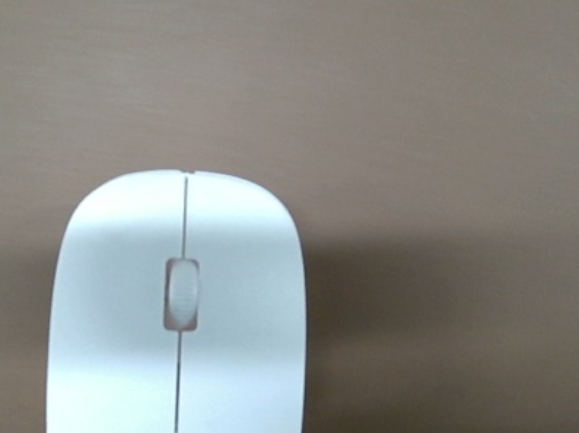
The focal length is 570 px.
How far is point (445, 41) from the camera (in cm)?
15.8
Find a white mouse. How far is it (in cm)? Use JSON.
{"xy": [175, 346], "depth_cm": 12.4}
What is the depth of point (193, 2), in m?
0.158
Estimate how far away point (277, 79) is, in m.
0.161
